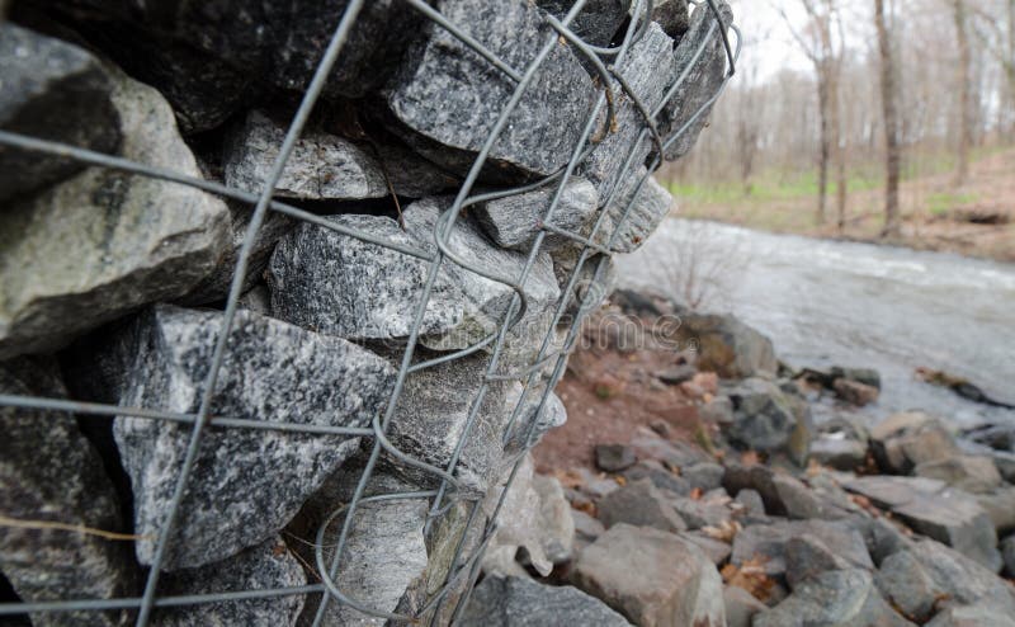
### Distance of the angular stone located at (400, 281) relative to pixel (503, 232)? Answer in a sentence.
The straight-line distance between pixel (503, 232) and the angular stone located at (400, 281) is 69mm.

### depth from camera for the angular stone located at (400, 281)
Answer in a sentence.
The scene depth at the angular stone located at (400, 281) is 325mm.

### So which is further, pixel (20, 76) or pixel (503, 232)? Answer in a sentence.
Of pixel (20, 76) and pixel (503, 232), the one sitting further away is pixel (503, 232).

